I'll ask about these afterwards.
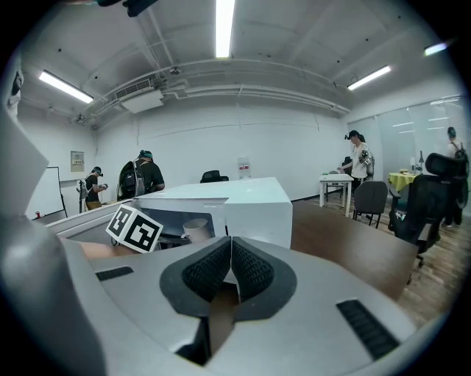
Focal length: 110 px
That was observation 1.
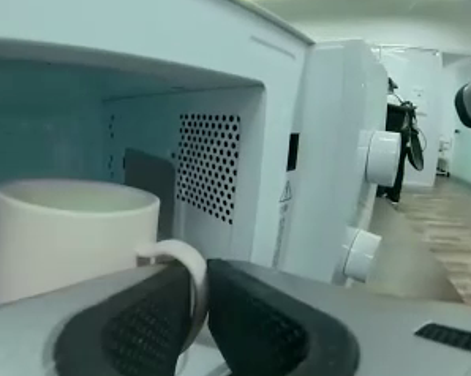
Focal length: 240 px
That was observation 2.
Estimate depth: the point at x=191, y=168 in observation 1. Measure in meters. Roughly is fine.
Approximately 2.4 m.
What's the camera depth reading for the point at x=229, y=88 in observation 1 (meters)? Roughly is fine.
Approximately 1.8 m.
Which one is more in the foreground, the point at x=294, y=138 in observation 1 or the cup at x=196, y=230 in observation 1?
The cup at x=196, y=230 in observation 1.
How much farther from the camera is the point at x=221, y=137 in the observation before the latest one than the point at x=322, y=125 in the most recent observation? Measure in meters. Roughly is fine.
2.3 m.
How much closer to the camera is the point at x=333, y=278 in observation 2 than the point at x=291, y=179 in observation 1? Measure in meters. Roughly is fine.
2.5 m.
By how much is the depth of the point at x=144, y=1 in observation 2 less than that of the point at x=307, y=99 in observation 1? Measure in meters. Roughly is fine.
2.1 m.
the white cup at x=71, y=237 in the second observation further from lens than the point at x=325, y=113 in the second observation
No.
